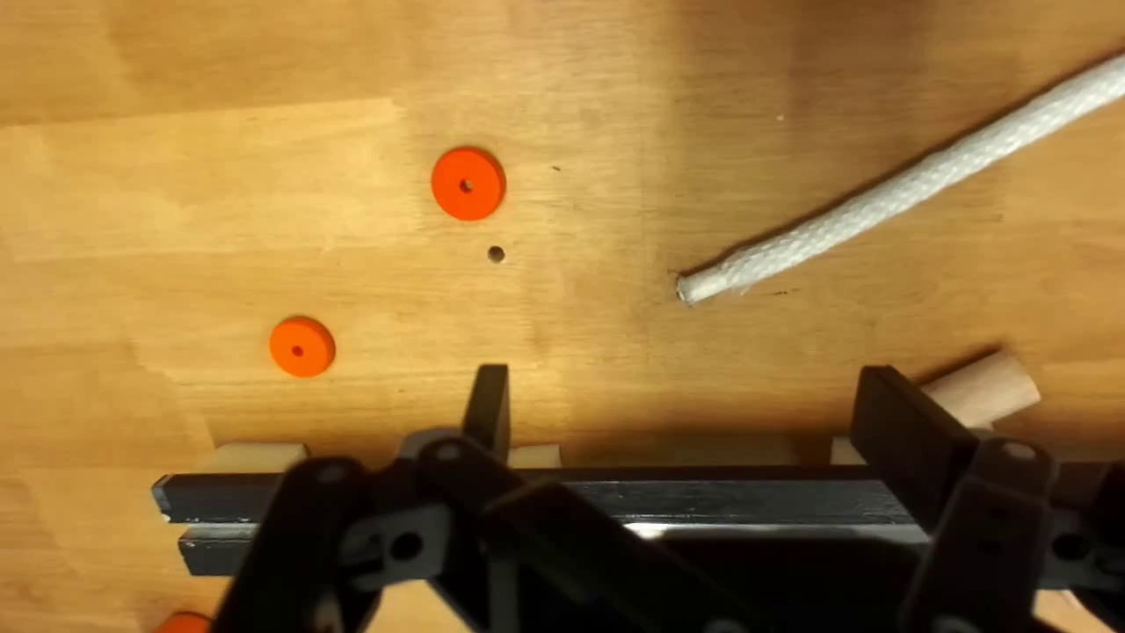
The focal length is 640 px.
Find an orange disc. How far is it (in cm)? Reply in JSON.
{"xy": [467, 181], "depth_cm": 33.3}
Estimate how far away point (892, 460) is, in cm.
14.3
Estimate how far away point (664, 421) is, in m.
0.378
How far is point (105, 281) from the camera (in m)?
0.392
